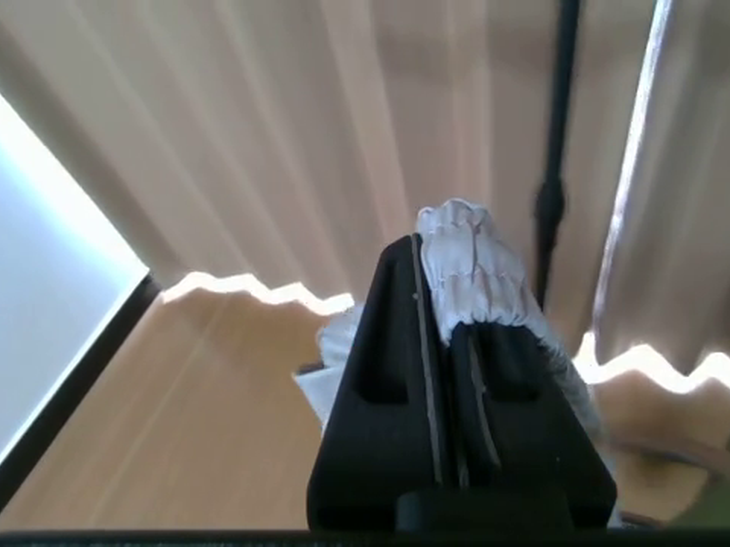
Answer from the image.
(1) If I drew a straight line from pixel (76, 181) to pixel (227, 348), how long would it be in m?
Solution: Approx. 0.62 meters
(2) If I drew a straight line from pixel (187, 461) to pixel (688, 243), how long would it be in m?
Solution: Approx. 1.29 meters
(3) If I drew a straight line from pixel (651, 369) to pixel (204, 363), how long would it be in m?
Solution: Approx. 1.22 meters
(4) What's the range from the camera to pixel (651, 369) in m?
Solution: Approx. 1.05 meters
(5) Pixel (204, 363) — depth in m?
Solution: Approx. 1.53 meters
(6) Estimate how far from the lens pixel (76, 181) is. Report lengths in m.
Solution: Approx. 1.38 meters
